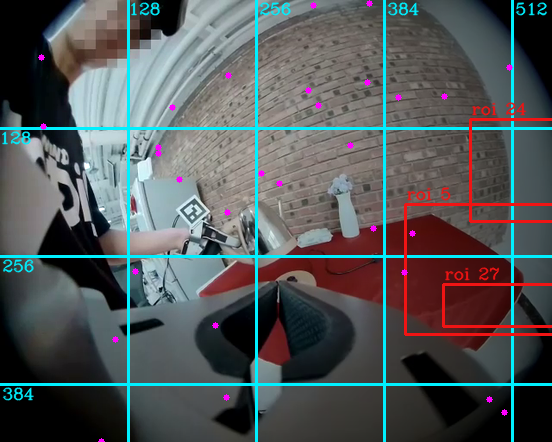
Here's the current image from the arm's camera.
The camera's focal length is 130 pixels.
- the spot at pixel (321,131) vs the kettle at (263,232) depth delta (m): 0.315
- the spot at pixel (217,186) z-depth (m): 1.136
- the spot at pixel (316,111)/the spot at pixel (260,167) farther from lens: spot at pixel (260,167)
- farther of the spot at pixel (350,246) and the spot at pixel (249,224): spot at pixel (350,246)
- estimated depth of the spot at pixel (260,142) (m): 0.848
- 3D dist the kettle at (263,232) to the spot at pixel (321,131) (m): 0.699
